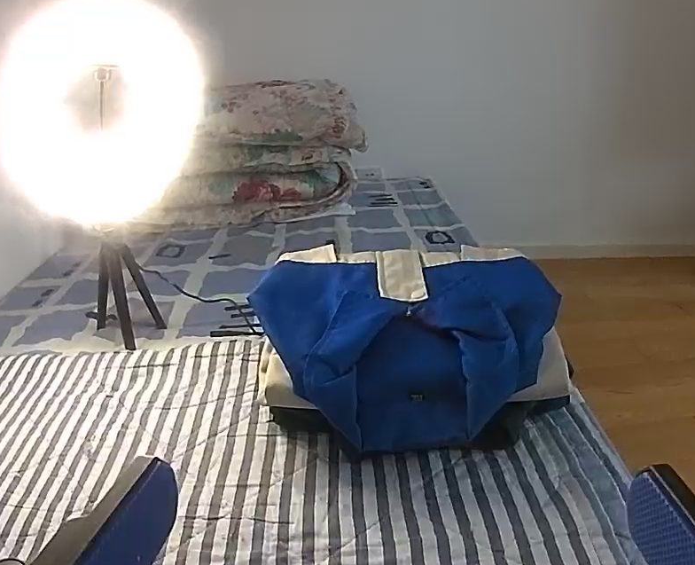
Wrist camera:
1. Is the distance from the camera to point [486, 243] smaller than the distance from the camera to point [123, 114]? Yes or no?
No
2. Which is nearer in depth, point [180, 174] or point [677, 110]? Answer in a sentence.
Point [180, 174] is closer to the camera.
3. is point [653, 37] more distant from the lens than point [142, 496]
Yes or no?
Yes
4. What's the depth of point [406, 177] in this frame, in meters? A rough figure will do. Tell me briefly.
Maybe 1.9 metres.
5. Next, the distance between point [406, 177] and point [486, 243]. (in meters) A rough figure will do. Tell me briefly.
About 0.4 metres apart.
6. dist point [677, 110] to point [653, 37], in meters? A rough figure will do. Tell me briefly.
Roughly 0.3 metres in a straight line.
